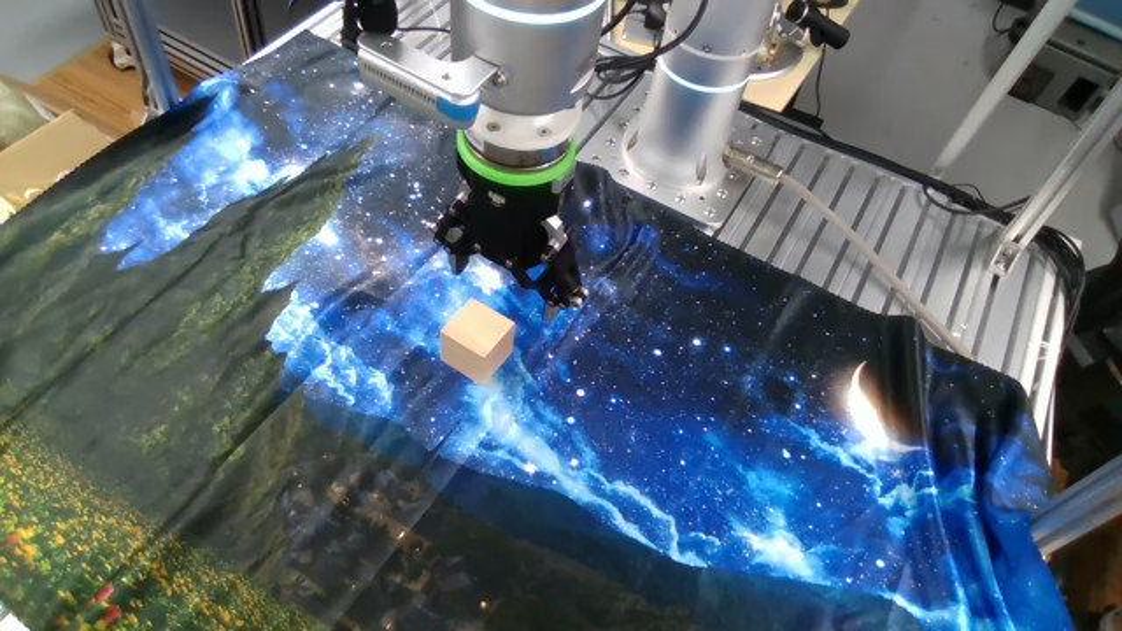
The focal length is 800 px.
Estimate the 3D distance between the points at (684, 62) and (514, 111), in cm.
54.8
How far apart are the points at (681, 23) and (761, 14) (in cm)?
9.6
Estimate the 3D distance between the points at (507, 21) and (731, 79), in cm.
60.7
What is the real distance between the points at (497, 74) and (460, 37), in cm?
3.3
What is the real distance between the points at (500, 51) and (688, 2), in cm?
55.2
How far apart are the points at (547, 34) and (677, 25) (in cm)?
55.6
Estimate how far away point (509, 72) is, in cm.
49.6
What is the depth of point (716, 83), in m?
1.008
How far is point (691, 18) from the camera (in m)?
0.959
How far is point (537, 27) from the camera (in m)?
0.479
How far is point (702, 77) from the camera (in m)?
1.005
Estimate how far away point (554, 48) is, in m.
0.487
